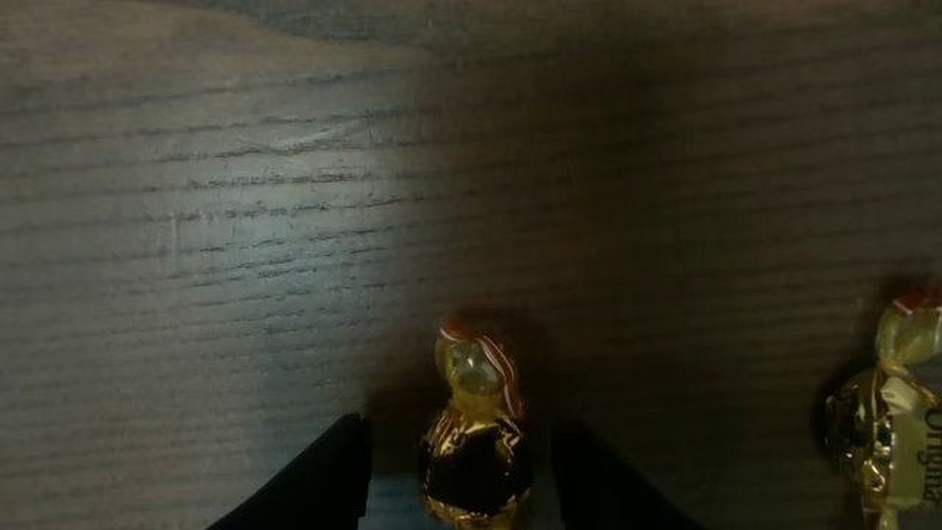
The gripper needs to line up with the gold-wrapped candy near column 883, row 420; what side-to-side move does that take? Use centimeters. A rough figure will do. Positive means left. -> -8
